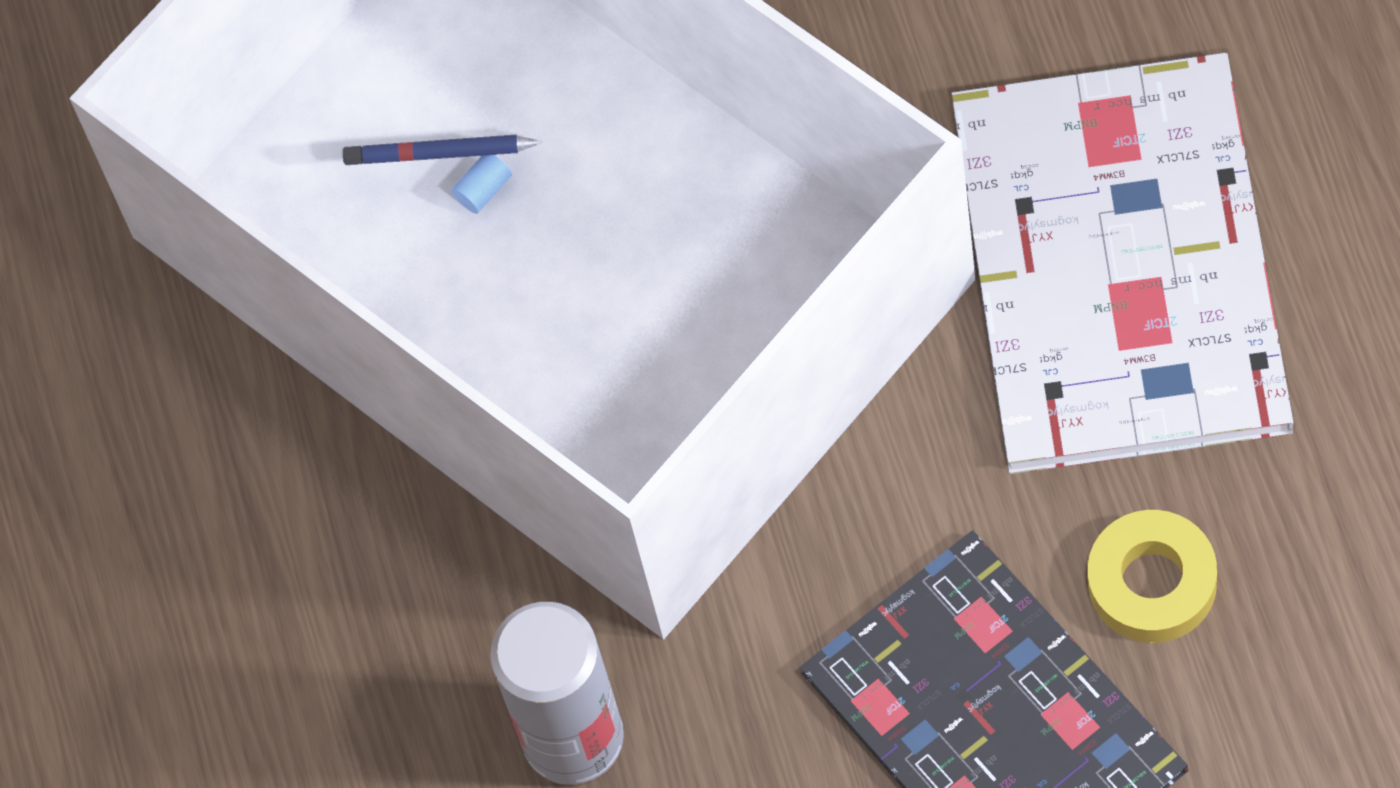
Question: Along the viewing direction, how far away is the point at (558, 433)?
Answer: about 2.71 m

Question: Depth of the cylinder located at (481, 182) from the viewer?
Answer: about 2.75 m

Question: I need to know if the can located at (557, 692) is closer than 1.6 m to the camera. Reply YES or NO.
Answer: NO

Question: Is the pen located at (436, 149) in excess of 2 m from the lens? Reply YES or NO.
Answer: YES

Question: What's the distance from my viewpoint to the point at (1012, 606)?
Answer: about 2.64 m

Question: The point at (477, 79) is how far from the camera?
Answer: about 2.80 m

Question: What's the depth of the point at (1153, 285) in this frame?
Answer: about 2.70 m

Question: How far does the camera sit from the point at (693, 699)?
Answer: about 2.65 m

